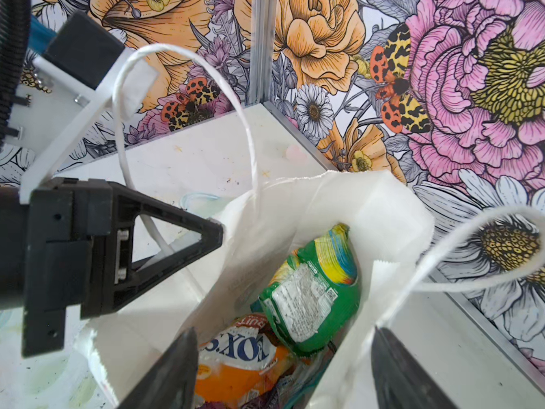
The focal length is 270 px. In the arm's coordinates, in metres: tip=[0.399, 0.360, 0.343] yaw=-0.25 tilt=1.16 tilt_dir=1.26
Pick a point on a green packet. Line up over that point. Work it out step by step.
Green packet: at (310, 299)
Going straight down, the gripper lands at: (254, 398)
Error right in the picture ~ 0.050 m
Error up in the picture ~ 0.074 m
Picture right, in the arm's axes = (cos(yaw), sin(yaw)) = (cos(-0.25), sin(-0.25)) = (0.969, -0.247)
Picture up, in the arm's axes = (-sin(yaw), cos(yaw)) = (0.247, 0.969)
Move = error right * picture right + error up * picture up = 0.050 * (0.969, -0.247) + 0.074 * (0.247, 0.969) = (0.067, 0.059) m
Goal = tip + move = (0.399, 0.360) + (0.067, 0.059) = (0.466, 0.419) m
Length of the move = sqrt(0.067**2 + 0.059**2) = 0.089 m
Lined up to begin with (within 0.02 m)? 0.089 >= 0.02, so no
